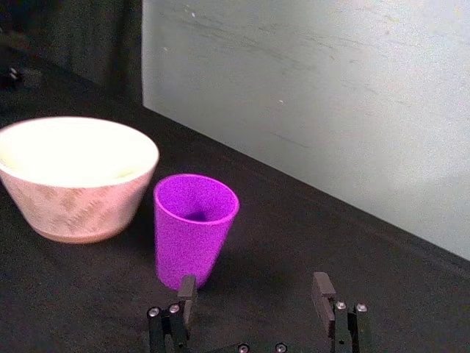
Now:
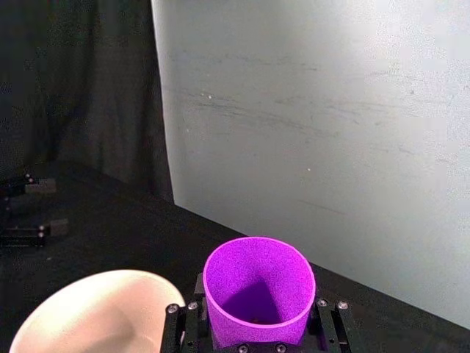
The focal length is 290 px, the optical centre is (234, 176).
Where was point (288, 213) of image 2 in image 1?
[255, 143]
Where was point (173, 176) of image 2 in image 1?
[145, 97]
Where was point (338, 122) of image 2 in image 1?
[316, 55]
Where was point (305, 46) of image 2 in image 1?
out of view
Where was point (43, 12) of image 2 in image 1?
out of view
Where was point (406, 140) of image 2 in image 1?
[373, 79]
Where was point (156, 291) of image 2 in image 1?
[131, 143]
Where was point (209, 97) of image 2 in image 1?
[192, 14]
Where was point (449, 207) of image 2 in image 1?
[397, 147]
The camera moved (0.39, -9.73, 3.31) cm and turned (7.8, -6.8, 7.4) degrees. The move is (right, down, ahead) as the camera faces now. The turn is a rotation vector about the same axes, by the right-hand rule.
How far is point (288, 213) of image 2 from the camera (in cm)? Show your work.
Same point in image 1: (255, 143)
Lens distortion: small
With the camera's turn undone = (255, 143) rotated by (-7.8, 6.8, -7.4) degrees = (288, 178)
Parallax in y = 178 − 213 = -35 px
Pixels from centre = 178 − 176 = 2 px
Depth = (focal length × move down − pixels from centre × move ahead) ÷ parallax = (290 × (-9.73) − 2 × 3.31) ÷ (-35) = (-2821.7 − 6.62) ÷ (-35) = -2828.32 ÷ (-35) = 80.8 cm
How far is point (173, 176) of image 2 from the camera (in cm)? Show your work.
Same point in image 1: (145, 97)
Lens distortion: small
With the camera's turn undone = (145, 97) rotated by (-7.8, 6.8, -7.4) degrees = (177, 149)
Parallax in y = 149 − 176 = -27 px
Pixels from centre = 149 − 176 = -27 px
Depth = (focal length × move down − pixels from centre × move ahead) ÷ parallax = (290 × (-9.73) − (-27) × 3.31) ÷ (-27) = (-2821.7 − (-89.37)) ÷ (-27) = -2732.33 ÷ (-27) = 101.2 cm
